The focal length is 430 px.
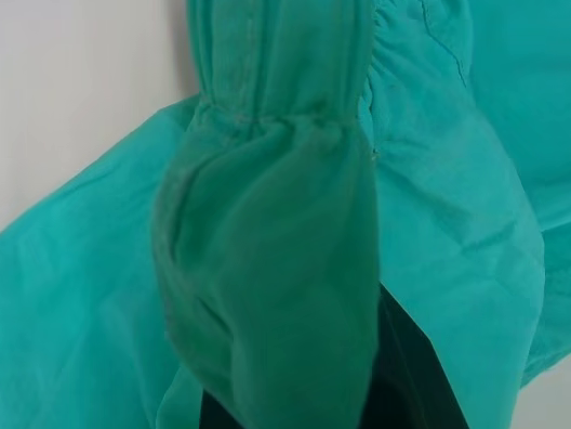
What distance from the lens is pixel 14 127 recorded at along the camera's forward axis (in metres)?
0.201

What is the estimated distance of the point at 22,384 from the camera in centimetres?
14.1

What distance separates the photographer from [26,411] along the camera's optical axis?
139 mm

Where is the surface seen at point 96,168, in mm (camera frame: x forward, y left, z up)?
(153, 69, 17)

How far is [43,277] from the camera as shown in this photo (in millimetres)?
145

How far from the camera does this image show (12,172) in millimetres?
191

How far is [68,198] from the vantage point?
0.488 ft

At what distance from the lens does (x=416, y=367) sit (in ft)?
0.215

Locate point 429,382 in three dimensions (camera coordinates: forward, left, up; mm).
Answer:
(64, -22, -25)

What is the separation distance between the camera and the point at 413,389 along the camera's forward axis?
0.062 metres

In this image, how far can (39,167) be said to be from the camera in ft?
0.623

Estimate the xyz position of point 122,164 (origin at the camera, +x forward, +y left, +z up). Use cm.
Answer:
(14.9, 5.8, 1.8)
